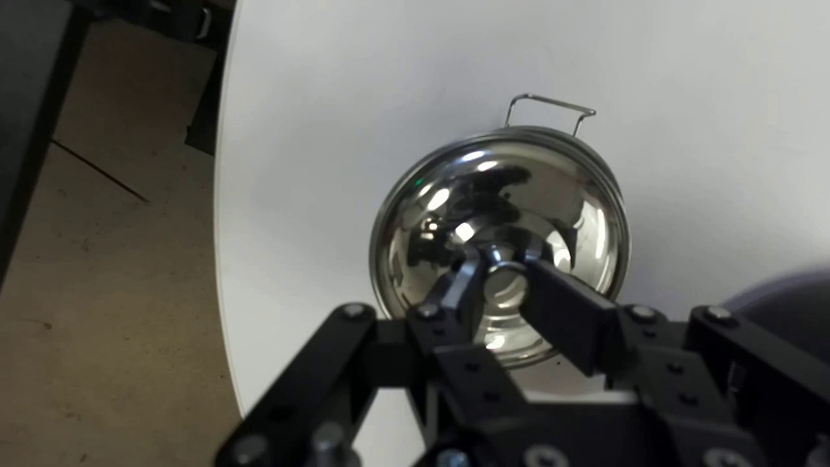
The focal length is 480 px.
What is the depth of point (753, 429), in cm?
10.4
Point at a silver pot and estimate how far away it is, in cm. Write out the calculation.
Pixel: (520, 177)
Opposite edges: (379, 212), (619, 191)
Span in the image = √((619 - 379)² + (212 - 191)²) = 241 px
Physical span ≈ 8.8 cm
Depth = focal length · physical span / span in the image = 480 · 8.8 / 241 = 17.5 cm
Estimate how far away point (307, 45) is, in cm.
22.0
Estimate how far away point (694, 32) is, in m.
0.235
